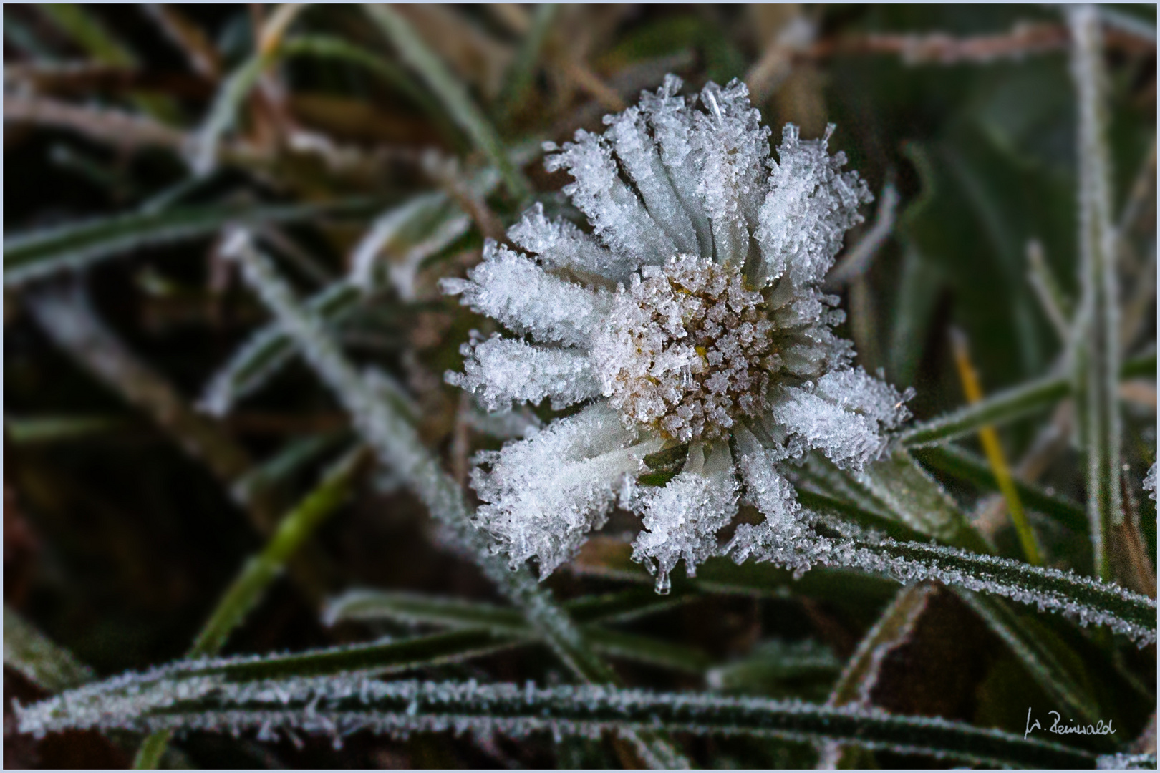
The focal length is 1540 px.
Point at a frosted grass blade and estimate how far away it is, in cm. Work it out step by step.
Location: (1008, 404)
Edge pixels: (901, 439), (1154, 358)
Size in pixels = √((1154 - 901)² + (439 - 358)²) = 266 px
Real size ≈ 1.3 cm
Distance from the camera = focal length · real size / size in pixels = 1540 · 1.3 / 266 = 7.5 cm
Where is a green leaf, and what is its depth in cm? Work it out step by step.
Location: (520, 626)
Edge pixels: (332, 602), (708, 660)
Size in pixels = √((708 - 332)² + (660 - 602)²) = 380 px
Real size ≈ 1.9 cm
Distance from the camera = focal length · real size / size in pixels = 1540 · 1.9 / 380 = 7.7 cm
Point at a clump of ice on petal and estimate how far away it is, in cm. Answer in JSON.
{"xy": [557, 484], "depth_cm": 5.8}
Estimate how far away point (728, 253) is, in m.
0.059
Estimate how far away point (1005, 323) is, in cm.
9.2
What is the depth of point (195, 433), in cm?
9.7
